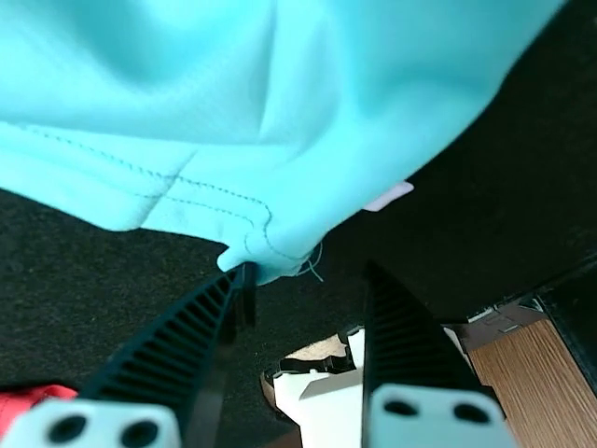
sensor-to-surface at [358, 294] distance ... 188 mm
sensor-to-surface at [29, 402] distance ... 217 mm
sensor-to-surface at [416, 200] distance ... 145 mm
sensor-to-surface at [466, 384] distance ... 83 mm
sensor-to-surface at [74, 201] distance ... 122 mm
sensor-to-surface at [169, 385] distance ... 85 mm
